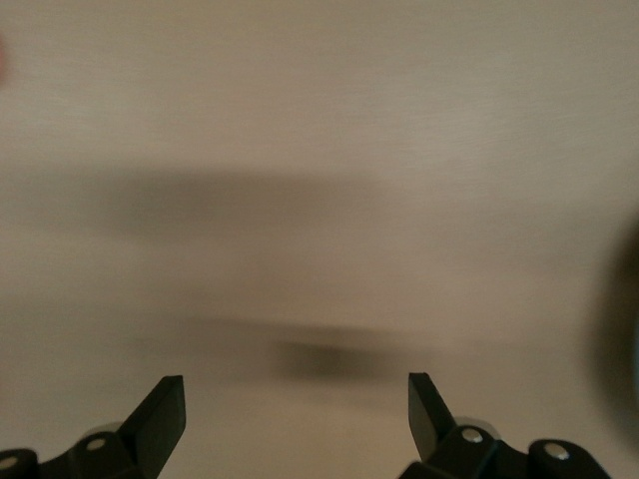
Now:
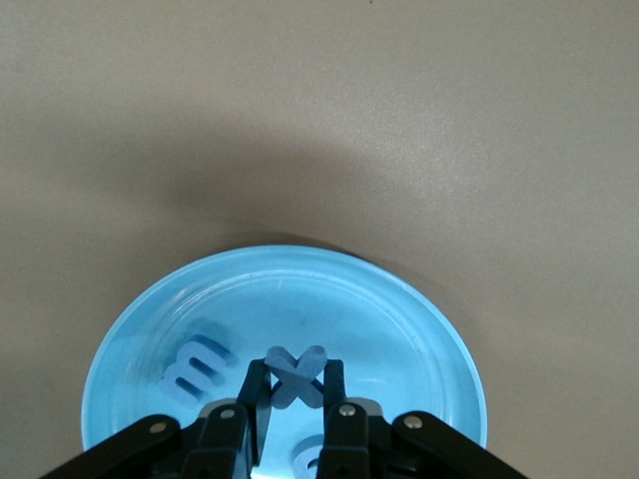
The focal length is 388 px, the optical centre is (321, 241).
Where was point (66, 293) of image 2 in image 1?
[560, 236]
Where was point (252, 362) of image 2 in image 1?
on the gripper
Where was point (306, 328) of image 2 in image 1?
out of view
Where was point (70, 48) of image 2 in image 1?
out of view
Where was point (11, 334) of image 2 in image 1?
[499, 292]
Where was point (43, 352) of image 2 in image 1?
[532, 306]
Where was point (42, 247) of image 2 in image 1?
[537, 189]
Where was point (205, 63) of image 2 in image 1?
out of view
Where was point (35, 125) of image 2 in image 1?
[535, 55]
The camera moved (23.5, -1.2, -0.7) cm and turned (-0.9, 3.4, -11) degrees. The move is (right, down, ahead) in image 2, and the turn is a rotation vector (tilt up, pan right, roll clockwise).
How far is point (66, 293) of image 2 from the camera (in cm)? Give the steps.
Same point in image 1: (560, 236)
Lens distortion: small
Corrected for the turn = (560, 236) rotated by (0.9, -3.4, 11) degrees = (527, 272)
Disparity in x = 527 − 66 = 461 px
Pixels from centre = 527 − 321 = 206 px
Depth = (focal length × move right − pixels from centre × move ahead) / disparity = (388 × 23.5 − 206 × (-0.7)) / 461 = (9118 − (-144.2)) / 461 = 9262.2 / 461 = 20.1 cm
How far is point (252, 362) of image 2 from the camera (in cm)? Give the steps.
Same point in image 1: it moves with the camera, so can't triangulate
Depth ≈ 15.2 cm
